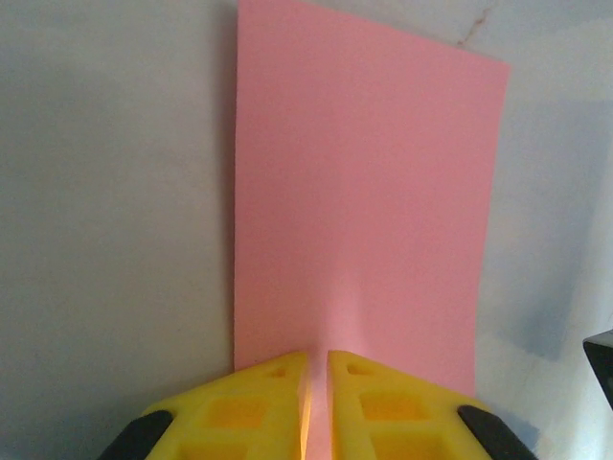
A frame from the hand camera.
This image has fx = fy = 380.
### whats closer to the camera pixel (147, 162) or pixel (487, 230)
pixel (147, 162)

### whats closer to the camera pixel (447, 219) or pixel (333, 218)
pixel (333, 218)

### whats closer to the camera pixel (186, 205) or pixel (446, 362)
pixel (186, 205)

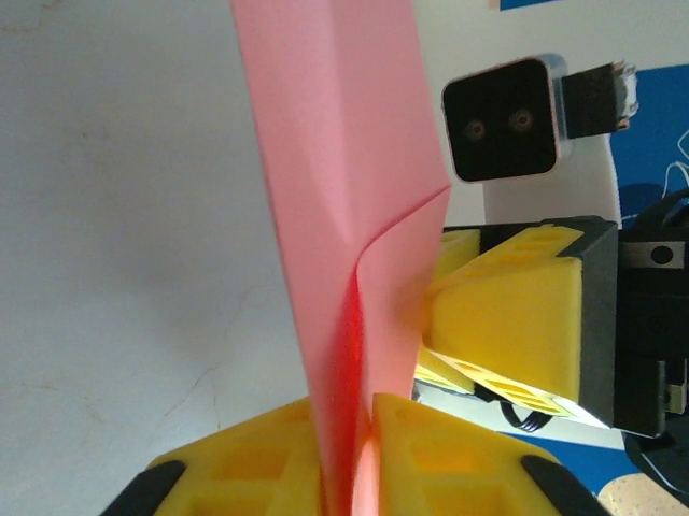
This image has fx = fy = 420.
### whats closer to the camera pixel (483, 42) or pixel (11, 255)
pixel (11, 255)

### whats closer to the camera pixel (462, 70) or pixel (609, 185)
pixel (609, 185)

### whats closer to the camera pixel (201, 56) or pixel (37, 119)
pixel (37, 119)

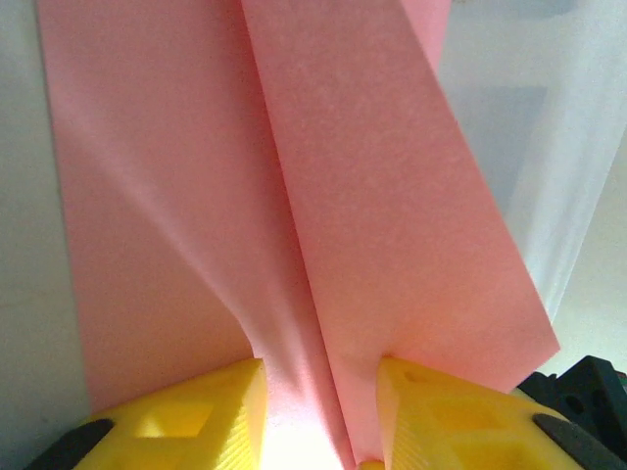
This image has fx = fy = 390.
### whats closer to the camera pixel (315, 109) or pixel (507, 381)
pixel (315, 109)

### whats closer to the camera pixel (62, 293) or pixel (453, 377)
pixel (62, 293)

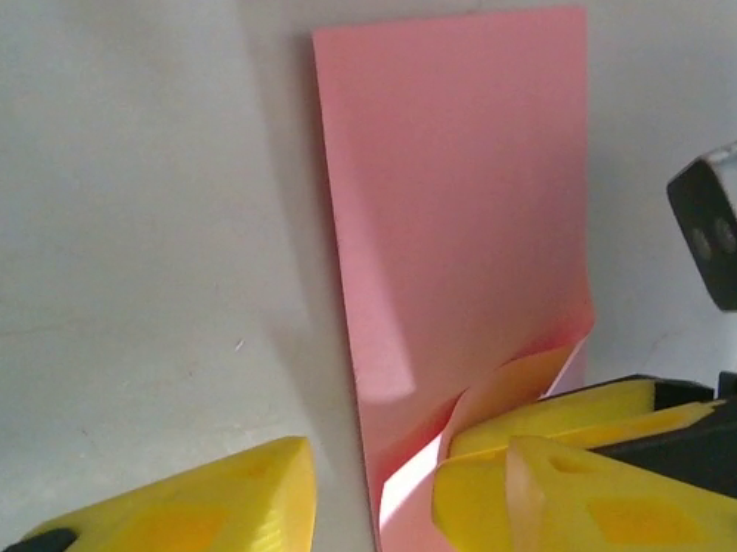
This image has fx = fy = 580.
### whats closer to the camera pixel (718, 121) or pixel (725, 394)
pixel (725, 394)

### whats closer to the camera pixel (479, 383) or pixel (439, 15)
pixel (439, 15)

